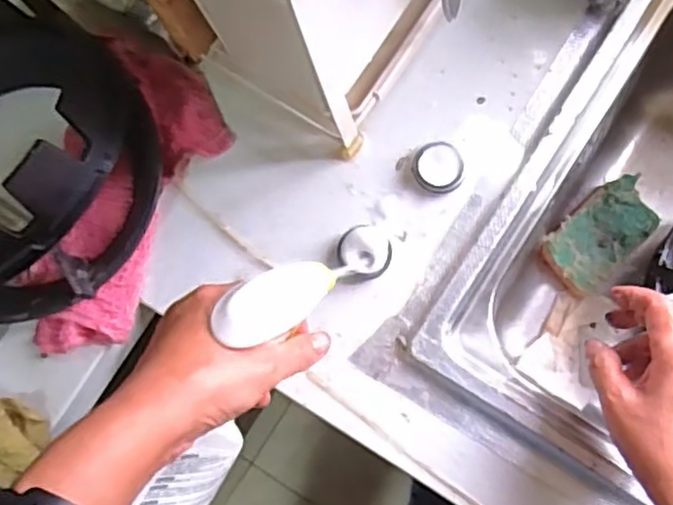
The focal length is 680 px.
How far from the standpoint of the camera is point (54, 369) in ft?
1.835

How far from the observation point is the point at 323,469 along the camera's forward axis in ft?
4.036

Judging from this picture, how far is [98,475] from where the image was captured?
326 mm

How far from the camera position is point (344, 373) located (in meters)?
0.517

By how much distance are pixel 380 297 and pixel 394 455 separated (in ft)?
0.392

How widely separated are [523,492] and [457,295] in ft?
0.506

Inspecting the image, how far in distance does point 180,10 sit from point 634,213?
462mm

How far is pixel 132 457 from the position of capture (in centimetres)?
33.6

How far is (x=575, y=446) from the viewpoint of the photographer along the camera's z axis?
1.549ft

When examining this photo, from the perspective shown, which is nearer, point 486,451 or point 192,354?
point 192,354

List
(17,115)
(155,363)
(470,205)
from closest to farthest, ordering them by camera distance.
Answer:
(155,363) < (470,205) < (17,115)

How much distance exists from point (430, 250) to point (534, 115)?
0.444 feet

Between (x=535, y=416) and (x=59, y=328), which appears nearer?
(x=535, y=416)

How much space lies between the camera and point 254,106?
57.8cm

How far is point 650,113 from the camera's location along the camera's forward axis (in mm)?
686

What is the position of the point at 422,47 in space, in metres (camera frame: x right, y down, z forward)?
(0.071, -0.163, 0.554)

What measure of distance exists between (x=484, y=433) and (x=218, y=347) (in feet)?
0.733

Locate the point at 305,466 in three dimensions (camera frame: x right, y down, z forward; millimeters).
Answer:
(-56, 406, 1293)

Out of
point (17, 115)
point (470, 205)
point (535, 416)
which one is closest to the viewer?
point (535, 416)

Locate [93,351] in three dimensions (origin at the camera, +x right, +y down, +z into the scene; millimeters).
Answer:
(-186, 78, 559)

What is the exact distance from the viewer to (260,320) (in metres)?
0.390

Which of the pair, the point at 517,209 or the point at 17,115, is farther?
the point at 17,115

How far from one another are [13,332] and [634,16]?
1.802 feet
